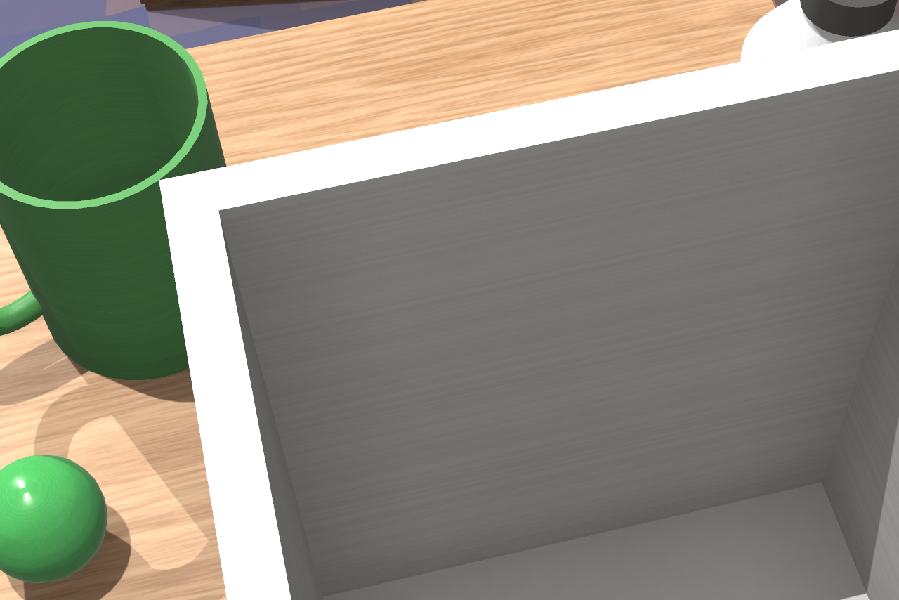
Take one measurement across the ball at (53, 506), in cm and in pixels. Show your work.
Actual size ~ 4.1 cm
Edge pixels: (53, 456), (53, 581)
Size in pixels = 581 - 456 = 125 px
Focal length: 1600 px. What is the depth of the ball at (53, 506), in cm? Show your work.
Distance = focal length * actual size / size in pixels = 1600 * 4.1 / 125 = 52.5 cm
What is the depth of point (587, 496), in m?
0.519
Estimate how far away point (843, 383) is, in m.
0.495
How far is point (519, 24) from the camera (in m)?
0.681
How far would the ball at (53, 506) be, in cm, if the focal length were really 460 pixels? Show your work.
Distance = focal length * actual size / size in pixels = 460 * 4.1 / 125 = 15.1 cm
